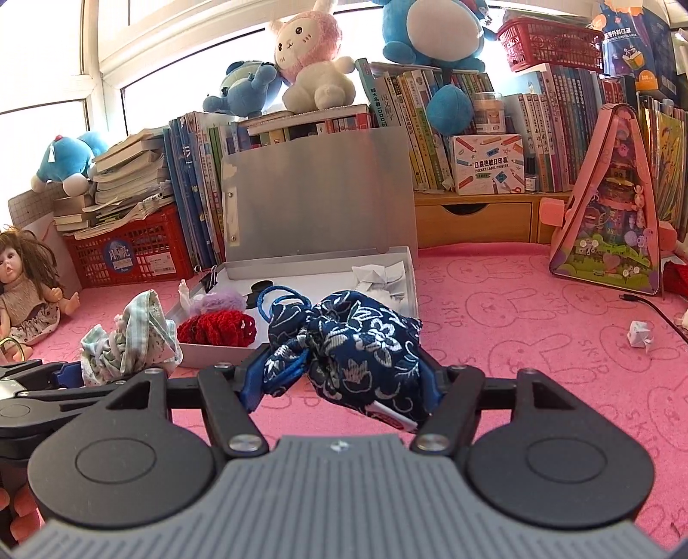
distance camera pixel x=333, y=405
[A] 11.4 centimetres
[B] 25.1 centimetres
B
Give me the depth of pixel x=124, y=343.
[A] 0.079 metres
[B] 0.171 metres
B
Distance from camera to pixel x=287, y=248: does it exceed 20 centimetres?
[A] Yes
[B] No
A
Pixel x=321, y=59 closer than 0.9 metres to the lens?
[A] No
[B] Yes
B
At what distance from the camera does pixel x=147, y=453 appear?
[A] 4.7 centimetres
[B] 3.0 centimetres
A
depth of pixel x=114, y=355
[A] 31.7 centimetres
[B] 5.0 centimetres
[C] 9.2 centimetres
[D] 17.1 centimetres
D
